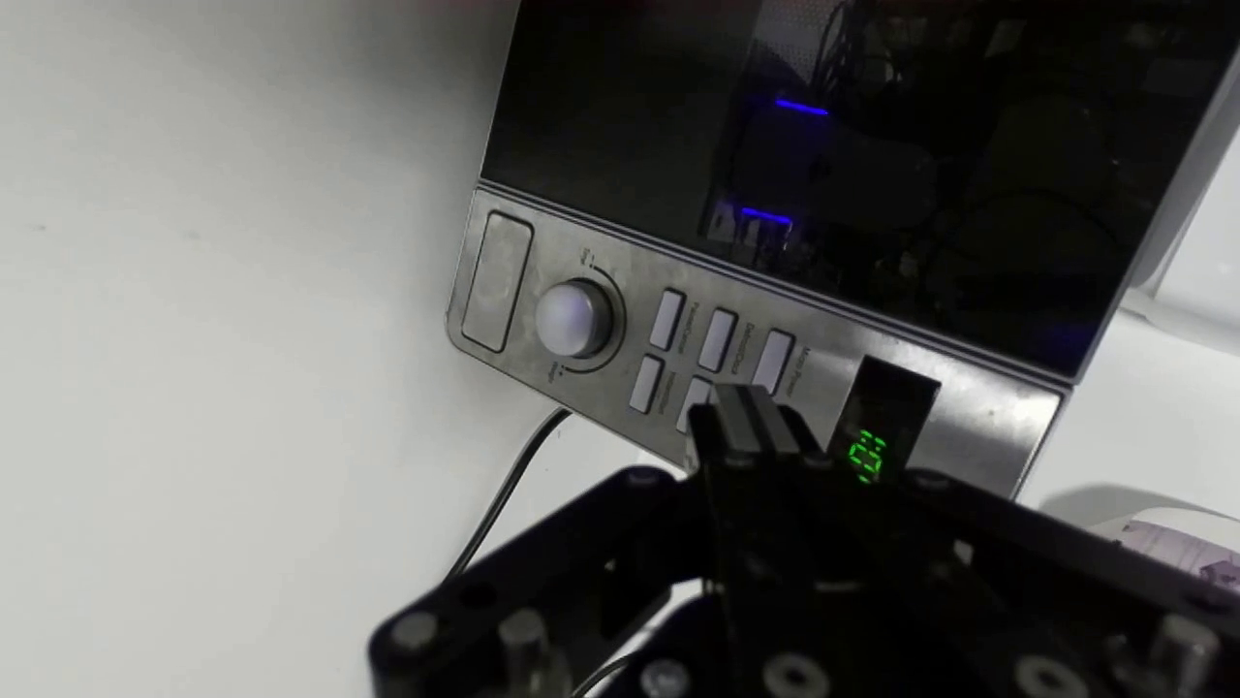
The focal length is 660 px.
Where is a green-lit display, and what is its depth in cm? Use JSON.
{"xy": [883, 406], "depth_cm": 21.3}
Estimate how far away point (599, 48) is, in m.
0.258
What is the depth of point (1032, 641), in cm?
7.5
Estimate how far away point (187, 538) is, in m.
0.260
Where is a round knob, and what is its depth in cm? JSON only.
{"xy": [574, 320], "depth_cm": 26.0}
